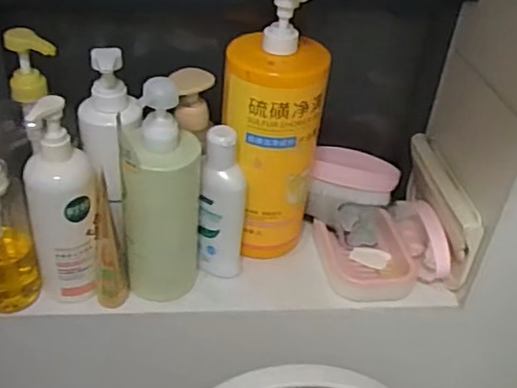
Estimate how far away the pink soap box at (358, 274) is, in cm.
69.2
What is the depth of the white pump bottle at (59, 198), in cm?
59.1
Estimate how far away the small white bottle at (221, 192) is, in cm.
64.3
